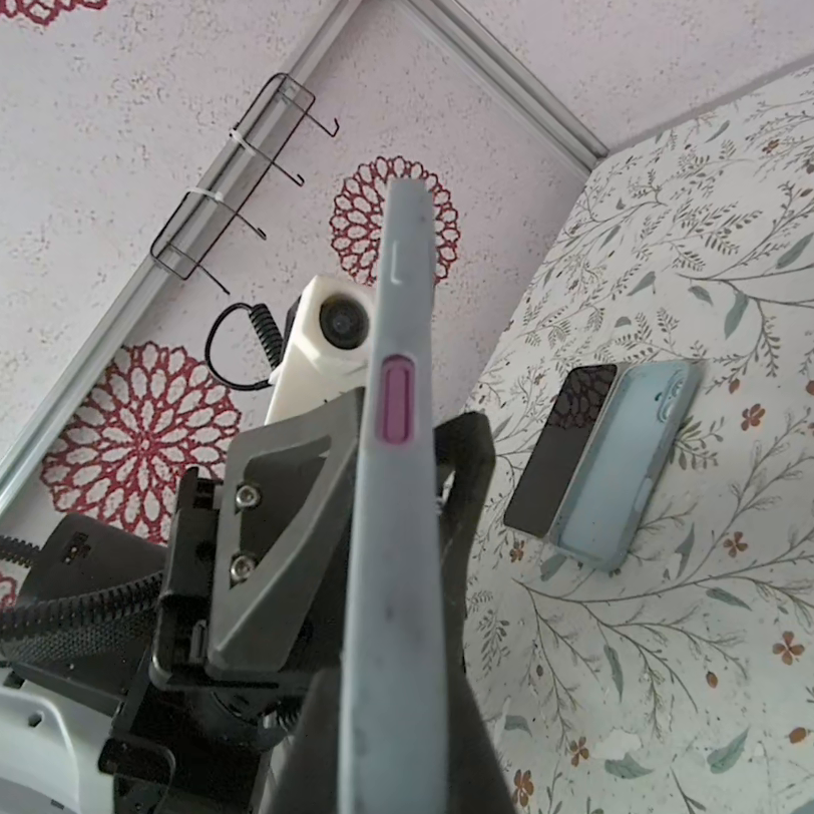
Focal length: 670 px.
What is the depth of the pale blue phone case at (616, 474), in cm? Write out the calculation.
Physical size ≈ 15.2 cm
Endpoints: (581, 559), (665, 361)
Size in the image = √((665 − 581)² + (559 − 361)²) = 215 px
Distance = focal length × physical size ÷ size in the image = 670 × 15.2 ÷ 215 = 47.4 cm
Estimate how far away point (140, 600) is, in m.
0.236
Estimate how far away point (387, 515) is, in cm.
8.8
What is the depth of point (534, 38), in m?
0.812
